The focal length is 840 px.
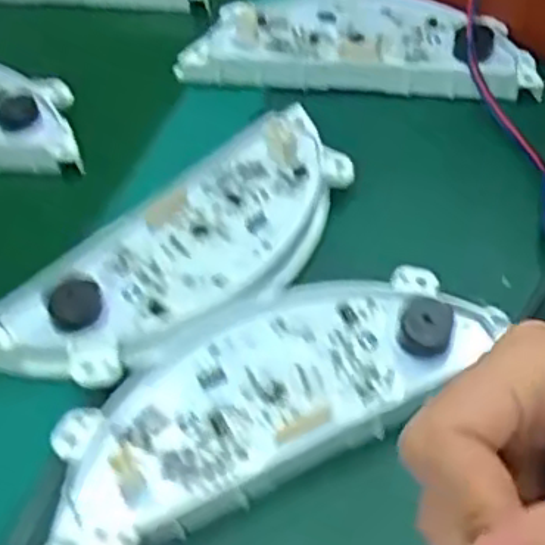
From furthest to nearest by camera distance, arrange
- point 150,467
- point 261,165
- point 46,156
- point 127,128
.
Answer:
1. point 127,128
2. point 46,156
3. point 261,165
4. point 150,467

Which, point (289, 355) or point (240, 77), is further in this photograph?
point (240, 77)

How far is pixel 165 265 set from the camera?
35.0 cm

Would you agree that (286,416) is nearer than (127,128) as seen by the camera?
Yes

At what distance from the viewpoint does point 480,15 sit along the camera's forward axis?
0.439m

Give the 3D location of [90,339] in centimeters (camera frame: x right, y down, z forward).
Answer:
(-6.8, 2.5, 32.6)

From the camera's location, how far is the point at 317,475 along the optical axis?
0.307 metres

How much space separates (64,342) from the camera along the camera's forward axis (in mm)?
326

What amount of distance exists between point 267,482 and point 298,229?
0.364 feet

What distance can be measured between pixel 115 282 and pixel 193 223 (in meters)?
0.044

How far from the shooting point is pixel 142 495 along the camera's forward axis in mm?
287

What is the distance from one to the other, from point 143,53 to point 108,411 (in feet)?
0.929

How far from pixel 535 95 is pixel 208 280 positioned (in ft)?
0.656

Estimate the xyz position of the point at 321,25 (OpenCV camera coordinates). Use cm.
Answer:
(2.6, -13.4, 44.7)

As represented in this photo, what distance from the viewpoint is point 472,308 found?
1.052 feet

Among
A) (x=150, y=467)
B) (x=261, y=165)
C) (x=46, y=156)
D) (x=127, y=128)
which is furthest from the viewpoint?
(x=127, y=128)

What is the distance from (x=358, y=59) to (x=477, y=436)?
273mm

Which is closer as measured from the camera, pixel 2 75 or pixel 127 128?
pixel 2 75

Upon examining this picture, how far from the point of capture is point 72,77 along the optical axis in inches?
20.99

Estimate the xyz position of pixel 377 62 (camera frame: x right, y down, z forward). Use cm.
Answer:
(5.4, -10.7, 42.0)

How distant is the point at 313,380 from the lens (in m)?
0.312

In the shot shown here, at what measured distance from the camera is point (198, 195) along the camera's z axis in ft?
1.230

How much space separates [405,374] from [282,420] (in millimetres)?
48
